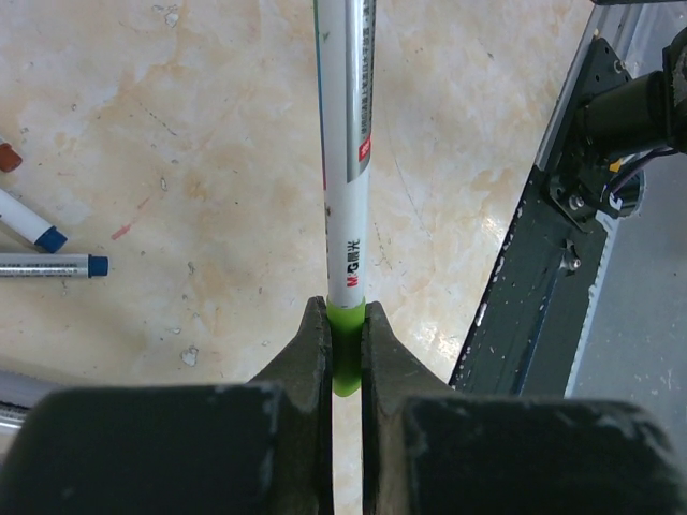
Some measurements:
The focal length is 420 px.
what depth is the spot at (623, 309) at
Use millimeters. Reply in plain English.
From the lens, the spot at (623, 309) is about 410 mm away.

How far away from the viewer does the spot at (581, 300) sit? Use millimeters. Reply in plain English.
The spot at (581, 300) sits 371 mm from the camera.

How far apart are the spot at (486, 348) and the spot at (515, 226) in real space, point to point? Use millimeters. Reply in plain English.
distance from the spot at (486, 348) to the spot at (515, 226) is roughly 102 mm

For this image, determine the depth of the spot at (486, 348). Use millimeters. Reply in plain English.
Measured from the camera, the spot at (486, 348) is 311 mm away.

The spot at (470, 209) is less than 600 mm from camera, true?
Yes.

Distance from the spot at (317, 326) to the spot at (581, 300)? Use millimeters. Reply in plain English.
The direct distance between the spot at (581, 300) and the spot at (317, 326) works out to 336 mm.

